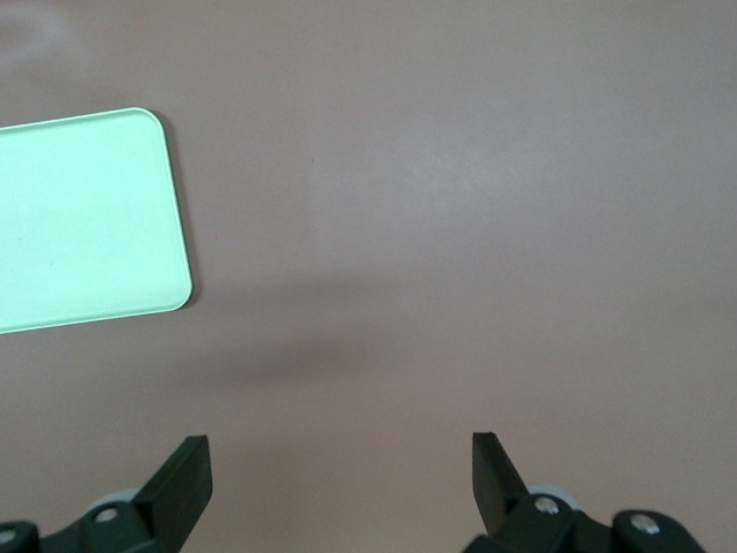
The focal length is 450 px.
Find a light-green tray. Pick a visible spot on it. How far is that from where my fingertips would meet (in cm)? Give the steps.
Where the fingertips would meet: at (342, 440), depth ≈ 16.4 cm
Light-green tray: at (93, 250), depth ≈ 59.5 cm
Ahead = object depth − fingertip depth = 59.5 − 16.4 = 43.1 cm
Right of the fingertips ≈ -36.3 cm
Down from the fingertips ≈ -9.7 cm
Distance = √(ahead² + right² + down²) = √(43.1² + (-36.3)² + (-9.7)²) = 57.2 cm
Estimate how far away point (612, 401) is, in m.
0.603
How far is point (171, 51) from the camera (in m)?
0.564
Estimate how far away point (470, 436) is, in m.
0.616
